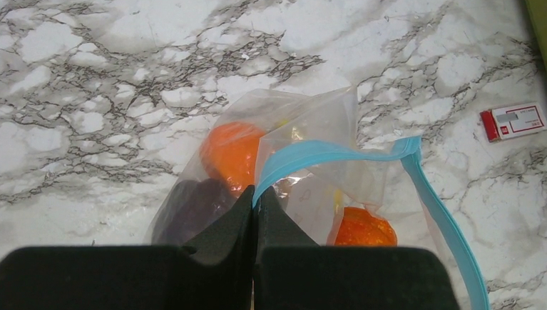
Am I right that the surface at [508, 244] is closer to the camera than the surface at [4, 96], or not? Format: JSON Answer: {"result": false}
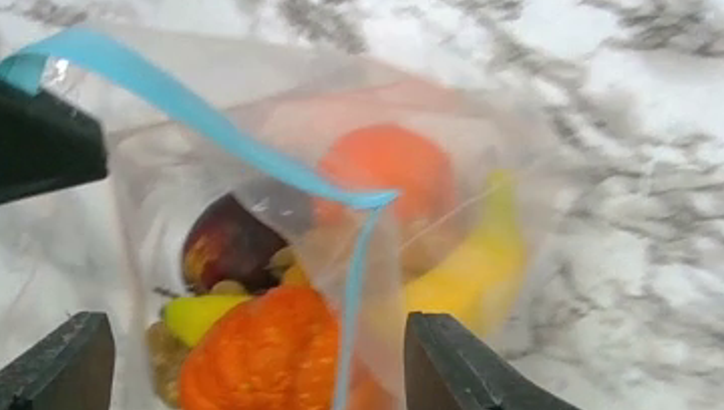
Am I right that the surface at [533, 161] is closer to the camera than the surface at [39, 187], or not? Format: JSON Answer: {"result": false}
